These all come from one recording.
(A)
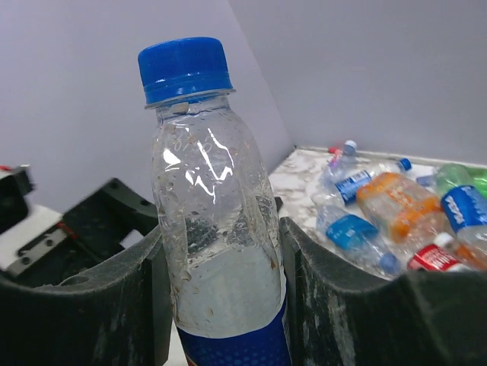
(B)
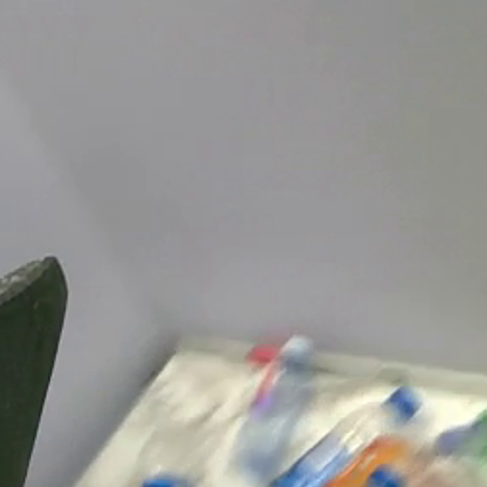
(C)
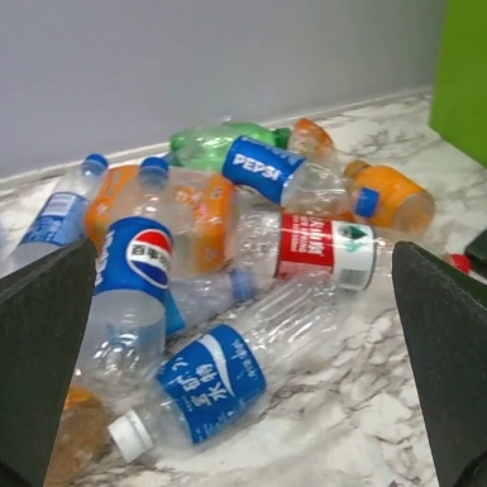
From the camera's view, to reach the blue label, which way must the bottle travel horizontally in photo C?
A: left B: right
B

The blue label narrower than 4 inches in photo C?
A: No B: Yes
B

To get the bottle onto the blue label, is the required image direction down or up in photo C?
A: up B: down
B

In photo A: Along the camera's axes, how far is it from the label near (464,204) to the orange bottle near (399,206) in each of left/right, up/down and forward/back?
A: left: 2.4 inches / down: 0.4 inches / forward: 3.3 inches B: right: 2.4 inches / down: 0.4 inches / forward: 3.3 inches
A

